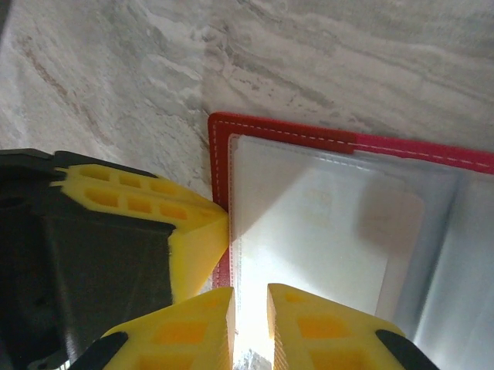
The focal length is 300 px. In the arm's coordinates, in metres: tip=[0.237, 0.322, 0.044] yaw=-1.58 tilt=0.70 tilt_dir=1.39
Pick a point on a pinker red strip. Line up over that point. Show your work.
Pinker red strip: pixel (424, 150)
Where the gripper would land: (290, 266)
Offset right in the image ≈ 0.036 m
Offset up in the image ≈ 0.047 m
Image right, in the arm's axes = (cos(yaw), sin(yaw)) = (cos(-1.58), sin(-1.58)) = (-0.009, -1.000)
Image up, in the arm's axes = (-sin(yaw), cos(yaw)) = (1.000, -0.009)
Move = offset right * image right + offset up * image up = 0.036 * (-0.009, -1.000) + 0.047 * (1.000, -0.009) = (0.047, -0.036) m
Goal = tip + move = (0.237, 0.322) + (0.047, -0.036) = (0.284, 0.286) m
Length of the move = sqrt(0.047^2 + (-0.036)^2) = 0.059 m
Already lined up (within 0.02 m)? 0.059 >= 0.02, so no
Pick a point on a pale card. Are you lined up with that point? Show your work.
Pale card: pixel (332, 247)
Where the gripper would land: (290, 266)
Offset right in the image ≈ 0.015 m
Offset up in the image ≈ 0.013 m
Image right, in the arm's axes = (cos(yaw), sin(yaw)) = (cos(-1.58), sin(-1.58)) = (-0.009, -1.000)
Image up, in the arm's axes = (-sin(yaw), cos(yaw)) = (1.000, -0.009)
Move = offset right * image right + offset up * image up = 0.015 * (-0.009, -1.000) + 0.013 * (1.000, -0.009) = (0.013, -0.015) m
Goal = tip + move = (0.237, 0.322) + (0.013, -0.015) = (0.250, 0.307) m
Length of the move = sqrt(0.013^2 + (-0.015)^2) = 0.01985 m
Lined up (within 0.02 m)? 0.01985 < 0.02, so yes
